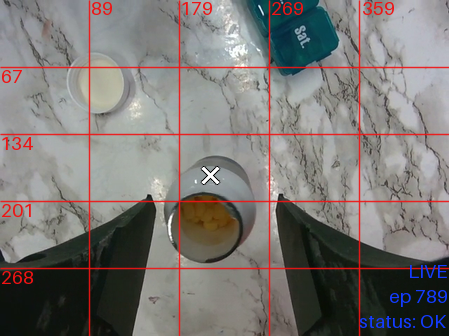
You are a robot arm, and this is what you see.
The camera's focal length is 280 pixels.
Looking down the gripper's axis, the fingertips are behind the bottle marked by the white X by 1 cm.
